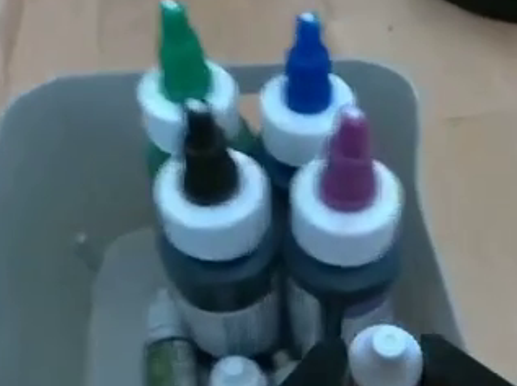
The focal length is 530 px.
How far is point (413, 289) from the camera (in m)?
0.187
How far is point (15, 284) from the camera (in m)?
0.165
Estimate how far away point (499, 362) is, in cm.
21.8
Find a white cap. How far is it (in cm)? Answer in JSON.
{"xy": [217, 232], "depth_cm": 13.4}
